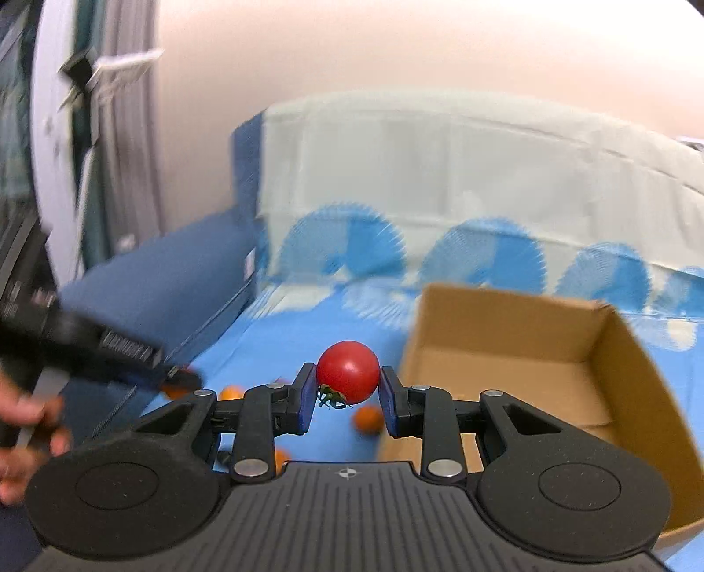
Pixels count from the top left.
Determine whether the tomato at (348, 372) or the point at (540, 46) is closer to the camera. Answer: the tomato at (348, 372)
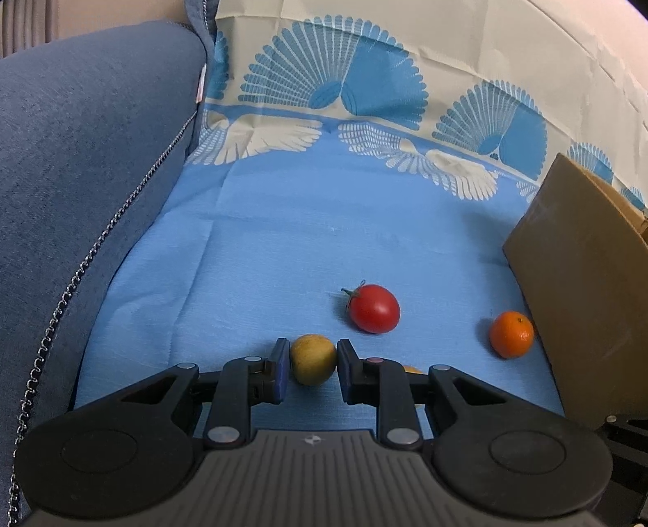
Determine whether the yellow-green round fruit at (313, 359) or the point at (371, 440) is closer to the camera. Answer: the point at (371, 440)
